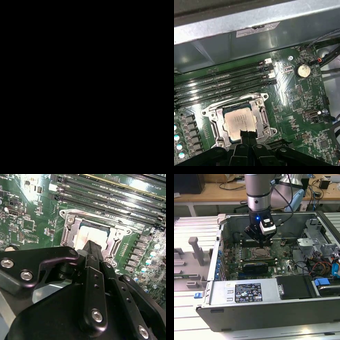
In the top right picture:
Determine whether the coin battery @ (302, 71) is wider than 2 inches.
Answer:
Nope
